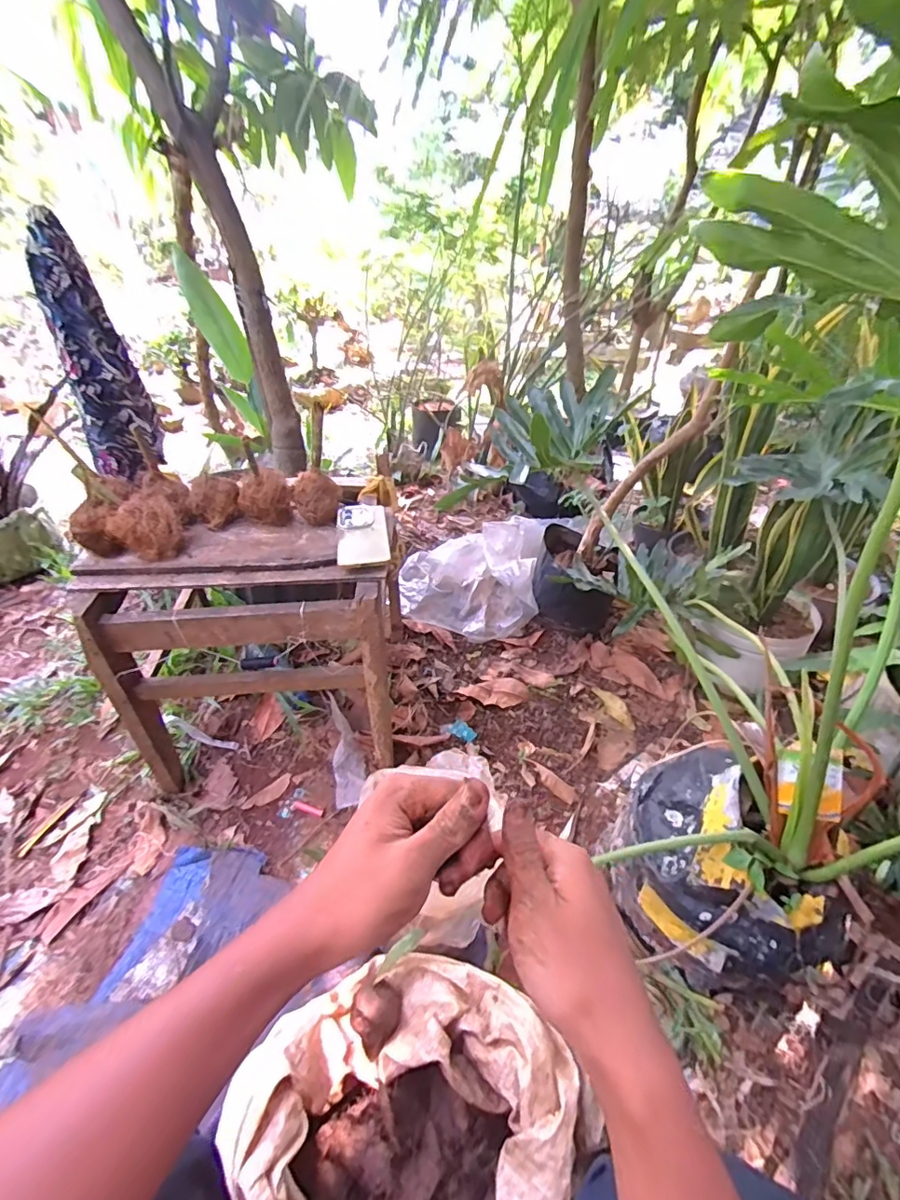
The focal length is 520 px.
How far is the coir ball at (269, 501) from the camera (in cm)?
81.4
